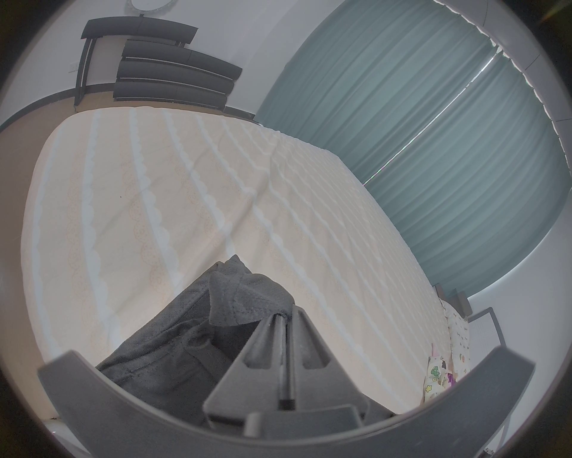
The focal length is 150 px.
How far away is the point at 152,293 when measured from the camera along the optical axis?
0.349 ft

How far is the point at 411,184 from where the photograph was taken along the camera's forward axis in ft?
3.560

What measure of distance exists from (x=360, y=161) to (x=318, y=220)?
4.230 feet

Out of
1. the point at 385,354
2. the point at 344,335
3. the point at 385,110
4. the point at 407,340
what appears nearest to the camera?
the point at 344,335

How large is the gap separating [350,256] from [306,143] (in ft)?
2.202

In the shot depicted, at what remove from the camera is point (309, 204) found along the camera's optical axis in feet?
1.185

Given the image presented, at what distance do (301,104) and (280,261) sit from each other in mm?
1838

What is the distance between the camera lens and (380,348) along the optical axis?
228 millimetres

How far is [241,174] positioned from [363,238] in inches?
15.28

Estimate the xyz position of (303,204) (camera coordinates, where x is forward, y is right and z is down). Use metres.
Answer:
(0.345, 0.041, -0.056)

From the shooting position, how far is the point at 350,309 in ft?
0.800

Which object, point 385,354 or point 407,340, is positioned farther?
point 407,340

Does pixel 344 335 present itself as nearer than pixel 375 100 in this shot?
Yes

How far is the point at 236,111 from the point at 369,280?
7.236 feet

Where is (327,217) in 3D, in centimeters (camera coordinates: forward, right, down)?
(37.6, 10.5, -2.8)

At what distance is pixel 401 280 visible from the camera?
1.573 ft

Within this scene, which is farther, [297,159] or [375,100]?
[375,100]

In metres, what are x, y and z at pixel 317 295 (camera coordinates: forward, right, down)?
(0.220, 0.049, 0.100)

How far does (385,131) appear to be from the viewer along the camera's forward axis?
1.061 metres

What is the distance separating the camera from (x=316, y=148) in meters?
0.837

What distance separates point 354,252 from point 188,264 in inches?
13.75

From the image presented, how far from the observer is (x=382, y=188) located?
125.6 cm

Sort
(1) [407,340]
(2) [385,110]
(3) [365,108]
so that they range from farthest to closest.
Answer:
(3) [365,108] > (2) [385,110] > (1) [407,340]
